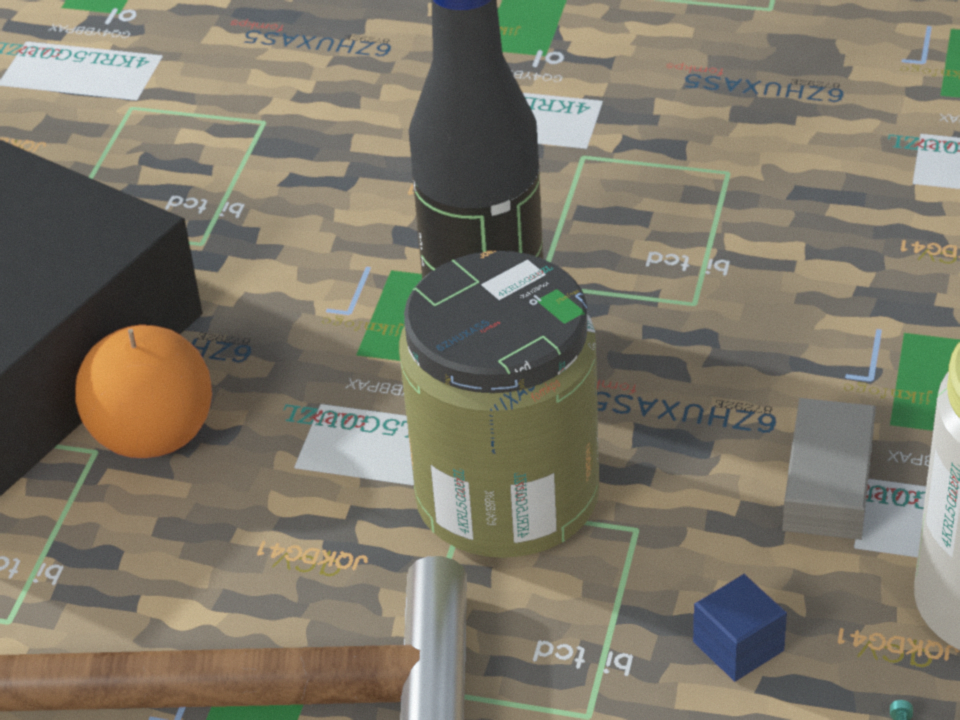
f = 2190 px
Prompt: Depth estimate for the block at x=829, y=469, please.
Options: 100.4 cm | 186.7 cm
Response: 100.4 cm

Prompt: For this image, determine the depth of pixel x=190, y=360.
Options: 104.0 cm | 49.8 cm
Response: 104.0 cm

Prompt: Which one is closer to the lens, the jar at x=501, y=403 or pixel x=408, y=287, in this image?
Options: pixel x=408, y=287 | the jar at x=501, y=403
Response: the jar at x=501, y=403

